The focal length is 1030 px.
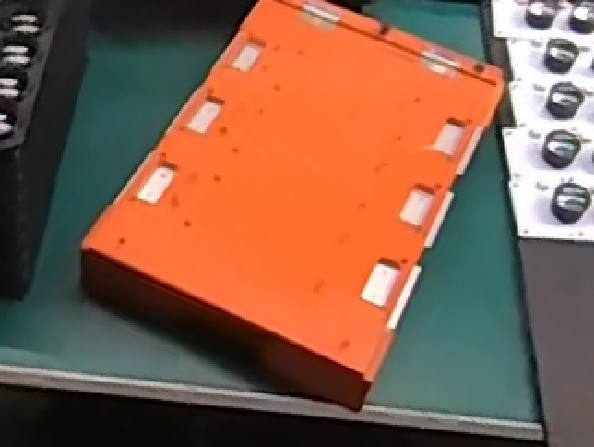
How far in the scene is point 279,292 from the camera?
0.549 m

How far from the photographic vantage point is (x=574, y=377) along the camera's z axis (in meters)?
0.588

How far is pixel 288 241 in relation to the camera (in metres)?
0.567

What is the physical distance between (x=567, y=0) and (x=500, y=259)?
235 millimetres

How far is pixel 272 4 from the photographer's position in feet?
2.213

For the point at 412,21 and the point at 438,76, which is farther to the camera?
the point at 412,21

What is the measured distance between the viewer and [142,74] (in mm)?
658

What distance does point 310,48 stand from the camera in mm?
649

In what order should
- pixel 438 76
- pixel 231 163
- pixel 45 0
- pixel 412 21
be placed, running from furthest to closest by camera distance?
pixel 412 21, pixel 438 76, pixel 231 163, pixel 45 0

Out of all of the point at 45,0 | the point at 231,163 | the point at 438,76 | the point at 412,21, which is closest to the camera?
the point at 45,0

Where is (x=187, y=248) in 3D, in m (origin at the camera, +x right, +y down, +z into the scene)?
(-0.059, 0.013, 0.555)

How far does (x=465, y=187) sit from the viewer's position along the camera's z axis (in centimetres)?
65.6

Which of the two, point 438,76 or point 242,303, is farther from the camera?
point 438,76

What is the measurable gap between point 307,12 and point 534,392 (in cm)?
27.9

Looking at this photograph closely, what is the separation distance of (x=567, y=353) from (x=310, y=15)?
0.264m

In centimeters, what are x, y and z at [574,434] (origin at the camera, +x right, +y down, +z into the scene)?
(14.4, 11.0, 55.6)

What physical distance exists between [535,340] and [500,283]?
39mm

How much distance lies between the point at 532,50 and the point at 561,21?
0.122 feet

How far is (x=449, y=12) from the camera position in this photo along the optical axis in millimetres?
749

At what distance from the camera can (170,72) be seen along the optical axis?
2.173ft

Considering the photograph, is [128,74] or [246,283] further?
[128,74]

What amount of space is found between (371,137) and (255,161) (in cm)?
7.4

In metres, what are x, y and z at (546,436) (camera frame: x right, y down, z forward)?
(0.129, 0.110, 0.552)
